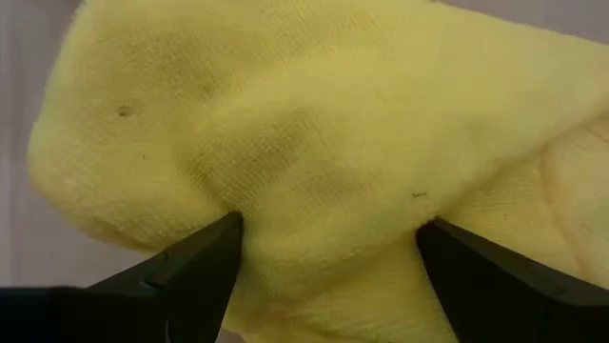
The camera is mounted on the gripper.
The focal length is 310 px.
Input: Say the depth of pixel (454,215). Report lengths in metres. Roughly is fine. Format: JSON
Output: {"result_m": 0.10}
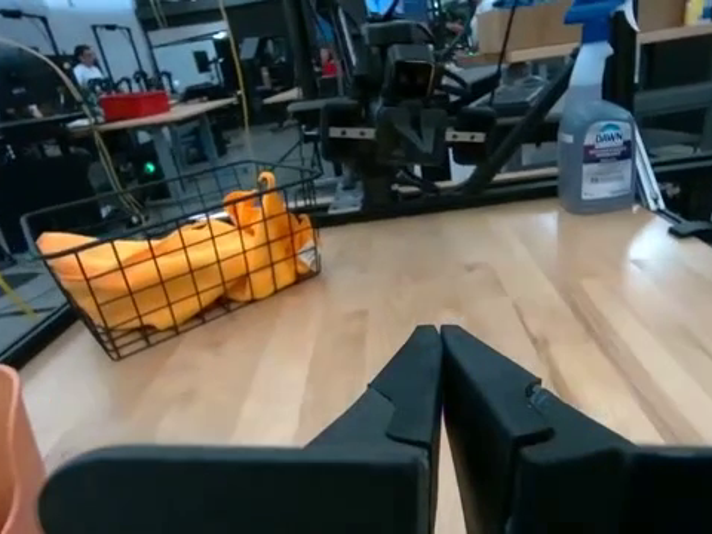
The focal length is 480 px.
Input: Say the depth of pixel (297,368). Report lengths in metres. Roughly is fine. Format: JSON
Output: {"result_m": 0.43}
